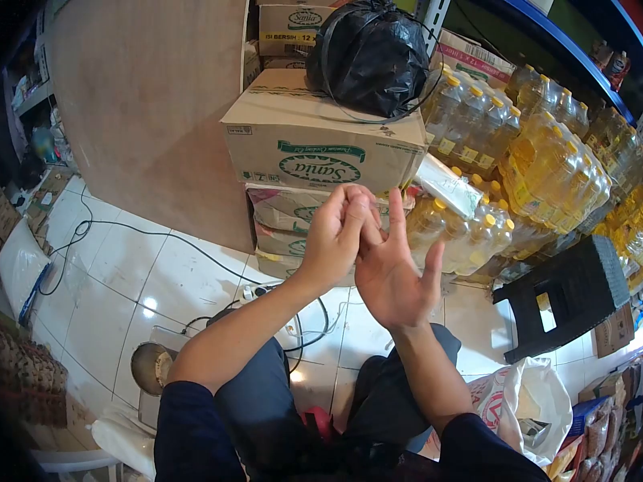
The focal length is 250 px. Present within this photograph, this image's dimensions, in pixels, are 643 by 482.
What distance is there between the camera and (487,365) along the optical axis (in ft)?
2.398

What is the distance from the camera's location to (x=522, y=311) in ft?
2.271

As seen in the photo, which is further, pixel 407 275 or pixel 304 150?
pixel 304 150

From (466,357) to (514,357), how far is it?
0.738 feet

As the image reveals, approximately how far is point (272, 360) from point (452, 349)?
12.80 inches

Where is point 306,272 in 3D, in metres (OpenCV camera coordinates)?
(-0.015, 0.033, 0.257)

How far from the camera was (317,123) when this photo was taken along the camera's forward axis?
377 mm

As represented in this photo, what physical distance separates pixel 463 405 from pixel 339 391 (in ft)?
1.665

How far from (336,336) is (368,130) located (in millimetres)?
649

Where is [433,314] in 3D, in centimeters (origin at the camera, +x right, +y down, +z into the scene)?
(43.1, 28.8, 85.6)

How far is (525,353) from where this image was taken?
633mm

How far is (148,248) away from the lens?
84.7 centimetres

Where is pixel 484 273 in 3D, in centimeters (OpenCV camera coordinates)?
(70.1, 14.6, 89.2)

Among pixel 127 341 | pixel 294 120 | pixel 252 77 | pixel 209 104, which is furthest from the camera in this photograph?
pixel 127 341

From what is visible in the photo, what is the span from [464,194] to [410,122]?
0.212 metres

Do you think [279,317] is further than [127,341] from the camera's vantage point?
No

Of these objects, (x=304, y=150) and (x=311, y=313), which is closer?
(x=304, y=150)

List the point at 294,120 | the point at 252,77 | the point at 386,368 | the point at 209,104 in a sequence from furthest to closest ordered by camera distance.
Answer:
the point at 252,77 → the point at 209,104 → the point at 386,368 → the point at 294,120

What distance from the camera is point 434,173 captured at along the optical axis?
499mm

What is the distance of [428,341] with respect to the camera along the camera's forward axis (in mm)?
269

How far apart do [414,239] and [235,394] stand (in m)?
0.520

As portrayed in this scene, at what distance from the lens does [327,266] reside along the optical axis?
0.824 ft

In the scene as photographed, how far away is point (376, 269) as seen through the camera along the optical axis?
0.912 feet
